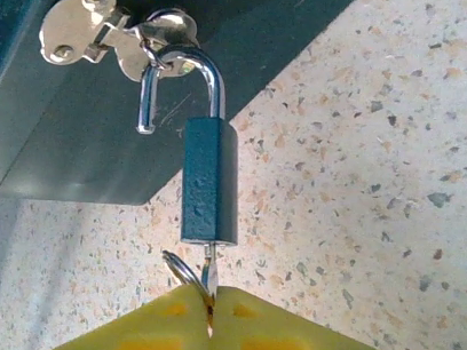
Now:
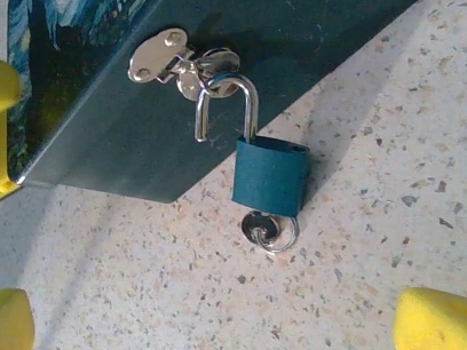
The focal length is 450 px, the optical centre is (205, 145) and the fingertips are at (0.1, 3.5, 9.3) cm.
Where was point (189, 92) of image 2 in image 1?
[134, 71]
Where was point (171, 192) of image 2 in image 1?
[139, 194]
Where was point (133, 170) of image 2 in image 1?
[86, 173]
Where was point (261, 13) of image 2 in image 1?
out of view
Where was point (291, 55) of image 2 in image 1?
[266, 12]
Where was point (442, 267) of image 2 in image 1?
out of view
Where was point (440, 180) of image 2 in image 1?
out of view
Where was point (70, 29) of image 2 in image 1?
out of view
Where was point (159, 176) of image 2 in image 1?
[121, 177]
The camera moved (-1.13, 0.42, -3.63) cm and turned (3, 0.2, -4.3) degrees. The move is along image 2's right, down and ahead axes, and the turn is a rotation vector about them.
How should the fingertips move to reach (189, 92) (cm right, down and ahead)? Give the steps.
Match in image 1: (134, 71)
Lens distortion: small
Without the rotation = (134, 71) rotated by (-3, -0.2, 4.3) degrees = (138, 90)
Parallax in x = 138 - 189 = -51 px
Pixels from centre = 138 - 205 = -67 px
Depth = (focal length · move right - pixels from centre · move ahead) / parallax = (450 · (-1.13) - (-67) · (-3.63)) / (-51) = (-508.5 - 243.21) / (-51) = -751.71 / (-51) = 14.7 cm
Right of the camera = (x - centre x) · depth / focal length = (189 - 205) · 14.7 / 450 = -0.5 cm
Down from the camera = (y - centre y) · depth / focal length = (92 - 145) · 14.7 / 450 = -1.7 cm
Offset = (right, down, depth) - fingertips = (-0.5, -1.7, 14.7) - (0.1, 3.5, 9.3) = (-0.6, -5.2, 5.4) cm
Between the fingers? no
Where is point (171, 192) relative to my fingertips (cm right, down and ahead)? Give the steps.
Match in image 1: (139, 194)
Lens distortion: small
Without the rotation = (139, 194) rotated by (-3, -0.2, 4.3) degrees = (133, 213)
Parallax in x = 133 - 171 = -38 px
Pixels from centre = 133 - 205 = -72 px
Depth = (focal length · move right - pixels from centre · move ahead) / parallax = (450 · (-1.13) - (-72) · (-3.63)) / (-38) = (-508.5 - 261.36) / (-38) = -769.86 / (-38) = 20.3 cm
Right of the camera = (x - centre x) · depth / focal length = (171 - 205) · 20.3 / 450 = -1.5 cm
Down from the camera = (y - centre y) · depth / focal length = (192 - 145) · 20.3 / 450 = 2.1 cm
Offset = (right, down, depth) - fingertips = (-1.5, 2.1, 20.3) - (0.1, 3.5, 9.3) = (-1.6, -1.4, 11.0) cm
Between the fingers? no
